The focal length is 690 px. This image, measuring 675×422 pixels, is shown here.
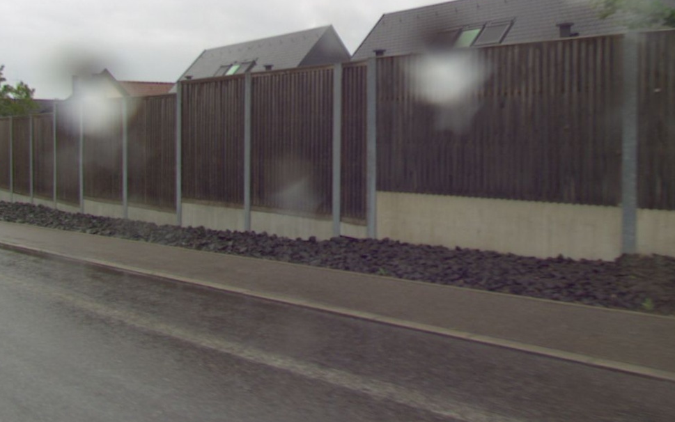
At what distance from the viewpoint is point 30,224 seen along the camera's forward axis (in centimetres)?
1691

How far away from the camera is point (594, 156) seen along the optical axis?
26.8ft

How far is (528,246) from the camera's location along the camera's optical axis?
885cm

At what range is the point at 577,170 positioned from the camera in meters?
8.34

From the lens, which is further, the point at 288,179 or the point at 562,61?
the point at 288,179

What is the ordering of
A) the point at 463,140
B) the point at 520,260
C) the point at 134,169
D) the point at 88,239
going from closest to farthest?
the point at 520,260 → the point at 463,140 → the point at 88,239 → the point at 134,169

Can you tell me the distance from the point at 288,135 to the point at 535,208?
490 centimetres

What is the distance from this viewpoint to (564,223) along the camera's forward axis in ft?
27.9

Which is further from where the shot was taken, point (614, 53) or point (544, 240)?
point (544, 240)

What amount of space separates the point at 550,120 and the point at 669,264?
2.16 meters

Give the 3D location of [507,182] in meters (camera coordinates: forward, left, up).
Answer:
(8.98, -2.21, 0.36)

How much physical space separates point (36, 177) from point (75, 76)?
46.2m

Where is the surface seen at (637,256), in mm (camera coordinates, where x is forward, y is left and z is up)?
(7778, -3380, -493)

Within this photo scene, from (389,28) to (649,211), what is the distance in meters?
29.4

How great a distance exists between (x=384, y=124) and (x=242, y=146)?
11.9 feet

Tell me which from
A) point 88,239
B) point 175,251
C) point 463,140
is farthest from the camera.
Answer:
point 88,239

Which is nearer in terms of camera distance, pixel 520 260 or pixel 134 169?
pixel 520 260

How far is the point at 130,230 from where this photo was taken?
46.0 feet

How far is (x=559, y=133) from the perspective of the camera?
27.6 ft

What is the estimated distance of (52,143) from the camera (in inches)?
787

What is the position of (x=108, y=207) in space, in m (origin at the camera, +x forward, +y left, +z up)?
(17.25, 5.58, 0.11)

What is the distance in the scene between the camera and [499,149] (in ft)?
29.6

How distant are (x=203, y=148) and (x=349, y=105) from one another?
4.26m
